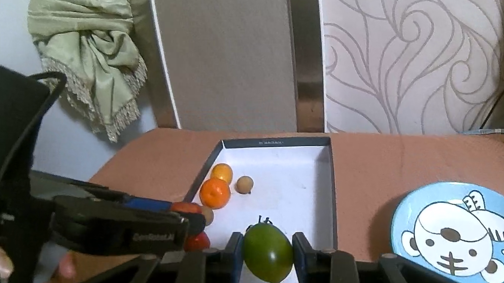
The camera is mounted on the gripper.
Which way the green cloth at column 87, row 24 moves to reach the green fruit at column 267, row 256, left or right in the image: right.
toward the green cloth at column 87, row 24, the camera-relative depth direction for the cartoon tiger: farther
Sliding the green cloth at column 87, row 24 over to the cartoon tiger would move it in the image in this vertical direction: down.
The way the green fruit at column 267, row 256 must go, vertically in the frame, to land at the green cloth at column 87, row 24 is up.
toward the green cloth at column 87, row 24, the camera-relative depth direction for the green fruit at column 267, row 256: farther
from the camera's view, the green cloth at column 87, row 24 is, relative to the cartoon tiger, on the left.
